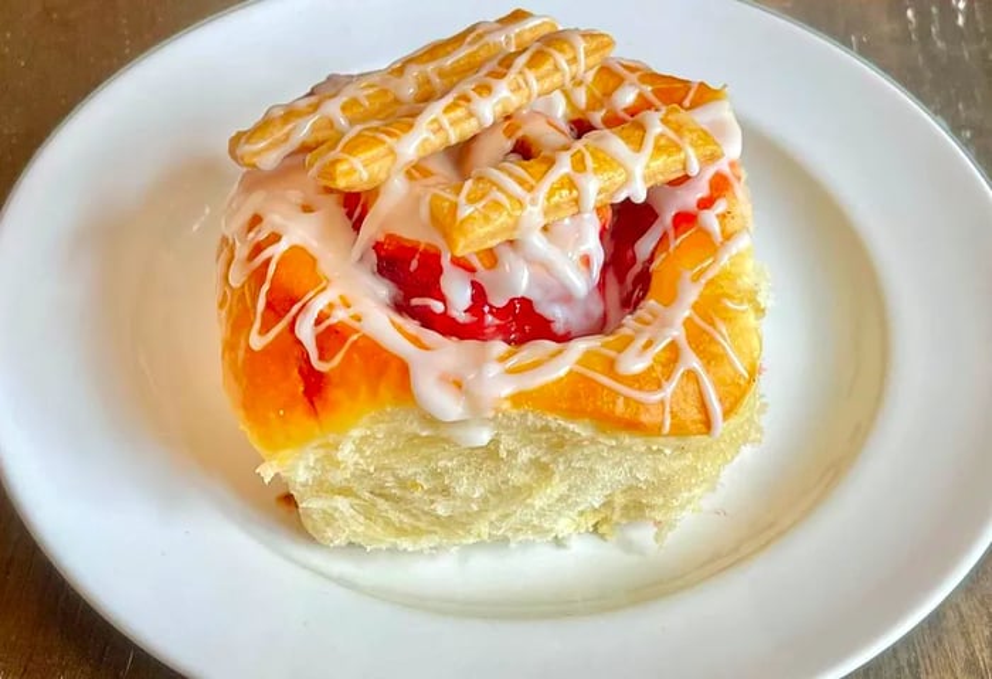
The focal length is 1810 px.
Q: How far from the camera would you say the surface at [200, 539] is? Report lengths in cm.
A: around 34.0 cm
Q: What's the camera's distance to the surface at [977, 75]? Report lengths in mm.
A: around 479 mm
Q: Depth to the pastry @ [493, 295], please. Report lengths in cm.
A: around 33.8 cm
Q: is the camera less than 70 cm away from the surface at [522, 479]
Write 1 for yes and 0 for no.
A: 1
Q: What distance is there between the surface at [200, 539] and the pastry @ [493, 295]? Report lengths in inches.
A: around 2.8 in
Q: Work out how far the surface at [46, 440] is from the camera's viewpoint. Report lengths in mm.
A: around 347 mm
